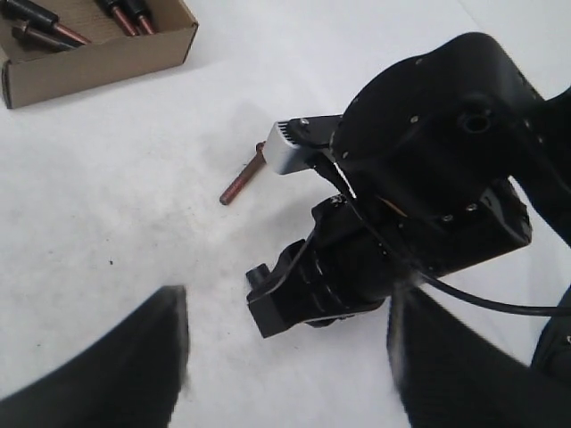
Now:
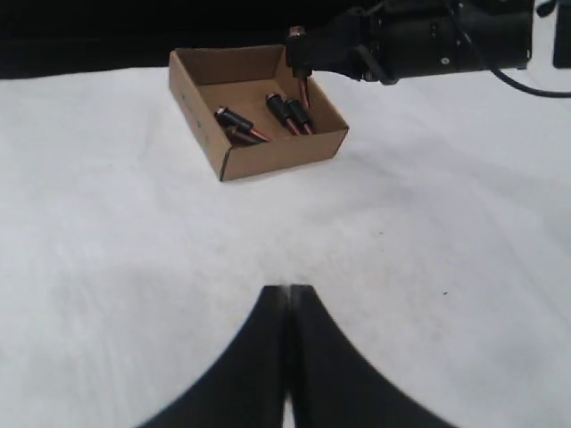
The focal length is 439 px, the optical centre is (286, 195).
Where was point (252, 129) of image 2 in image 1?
[58, 25]
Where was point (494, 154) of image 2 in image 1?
[375, 53]
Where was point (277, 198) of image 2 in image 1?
[101, 128]
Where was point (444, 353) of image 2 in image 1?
hidden
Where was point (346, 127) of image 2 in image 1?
[195, 24]
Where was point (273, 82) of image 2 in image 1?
out of view
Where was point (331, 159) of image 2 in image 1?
[179, 66]
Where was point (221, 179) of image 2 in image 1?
[10, 106]
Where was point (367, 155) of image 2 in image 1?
[228, 59]
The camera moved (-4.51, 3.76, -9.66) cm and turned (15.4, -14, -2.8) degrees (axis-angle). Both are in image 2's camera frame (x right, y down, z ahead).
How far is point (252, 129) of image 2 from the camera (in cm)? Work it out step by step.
Same point in image 1: (58, 25)
Lens distortion: small
Corrected for the turn = (58, 25) rotated by (-15.4, 14, 2.8) degrees = (195, 153)
Shift in x = 195 - 252 = -57 px
Pixels from centre = 195 - 286 = -91 px
Depth = (focal length * move right - pixels from centre * move ahead) / shift = (439 * (-4.51) - (-91) * (-9.66)) / (-57) = (-1979.89 - 879.06) / (-57) = -2858.95 / (-57) = 50.2 cm
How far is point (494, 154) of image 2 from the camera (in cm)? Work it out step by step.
Same point in image 1: (375, 53)
Lens distortion: small
Corrected for the turn = (375, 53) rotated by (-15.4, 14, 2.8) degrees = (492, 177)
Shift in y = 177 - 154 = 23 px
Pixels from centre = 177 - 195 = -18 px
Depth = (focal length * move down - pixels from centre * move ahead) / shift = (439 * 3.76 - (-18) * (-9.66)) / 23 = (1650.64 - 173.88) / 23 = 1476.76 / 23 = 64.2 cm
